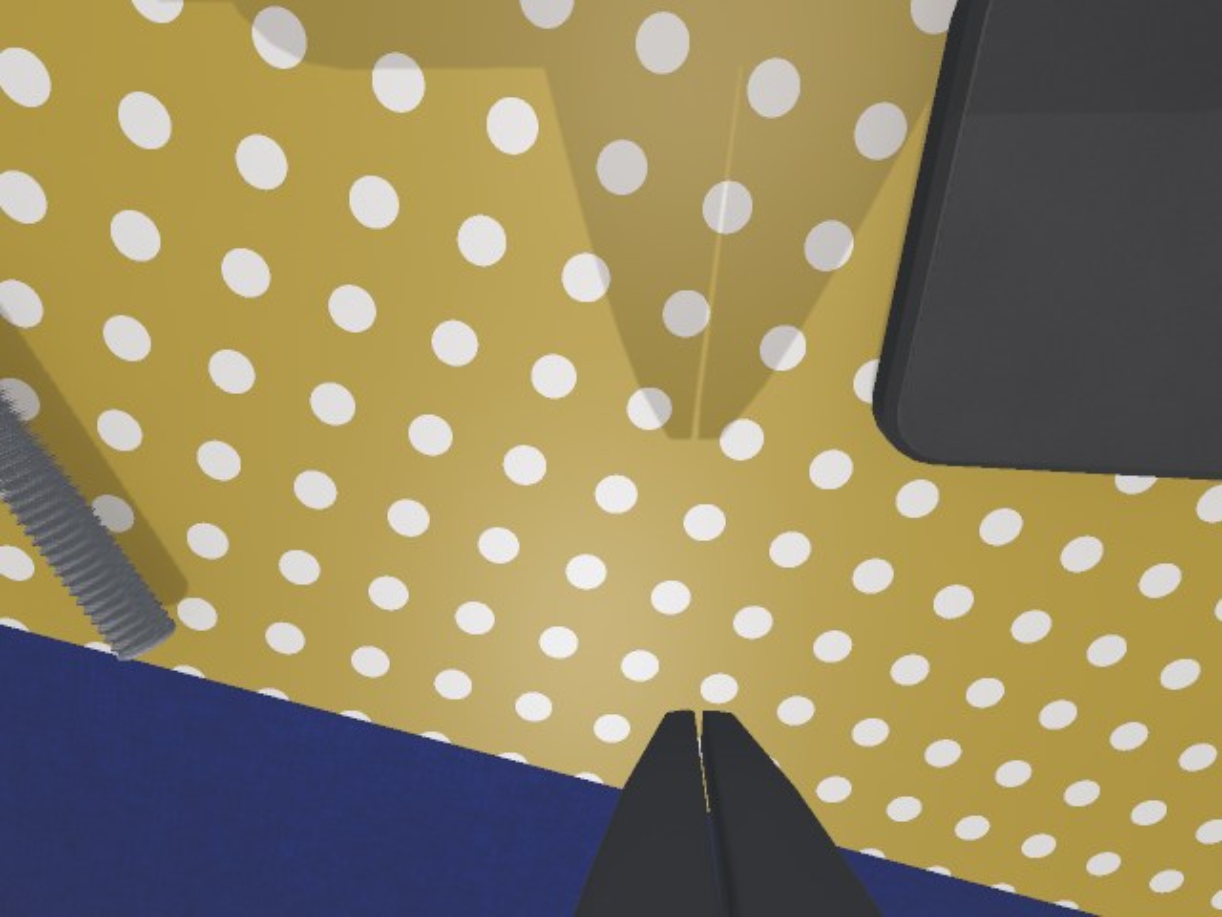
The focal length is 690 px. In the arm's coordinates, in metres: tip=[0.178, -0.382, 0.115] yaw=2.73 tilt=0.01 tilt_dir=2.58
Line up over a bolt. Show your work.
Bolt: at (77, 543)
Where the gripper would land: (674, 571)
Gap right in the picture ≈ -0.097 m
Gap up in the picture ≈ 0.011 m
Picture right, in the arm's axes = (cos(yaw), sin(yaw)) = (cos(2.73), sin(2.73)) = (-0.916, 0.400)
Picture up, in the arm's axes = (-sin(yaw), cos(yaw)) = (-0.400, -0.916)
Move = gap right · picture right + gap up · picture up = -0.097 · (-0.916, 0.400) + 0.011 · (-0.400, -0.916) = (0.084, -0.049) m
Target = tip + move = (0.178, -0.382) + (0.084, -0.049) = (0.262, -0.431) m
Distance to move = √(0.084² + (-0.049)²) = 0.097 m
Lined up already (within 0.02 m)? 0.097 ≥ 0.02, so no
